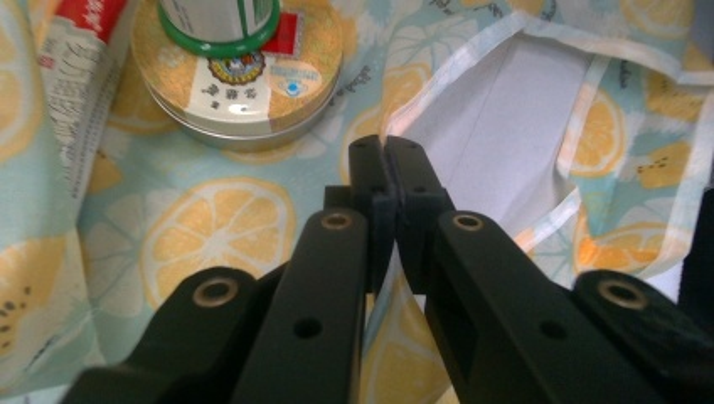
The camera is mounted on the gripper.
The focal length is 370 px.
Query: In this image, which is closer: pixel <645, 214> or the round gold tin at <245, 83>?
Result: The round gold tin at <245, 83>.
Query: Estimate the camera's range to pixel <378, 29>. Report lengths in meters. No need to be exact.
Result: 0.17 meters.
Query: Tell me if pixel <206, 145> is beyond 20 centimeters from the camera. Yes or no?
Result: No.
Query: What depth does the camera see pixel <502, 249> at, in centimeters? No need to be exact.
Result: 6 centimeters.
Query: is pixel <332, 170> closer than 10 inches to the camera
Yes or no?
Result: Yes.
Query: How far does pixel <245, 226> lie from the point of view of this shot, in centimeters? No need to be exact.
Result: 13 centimeters.
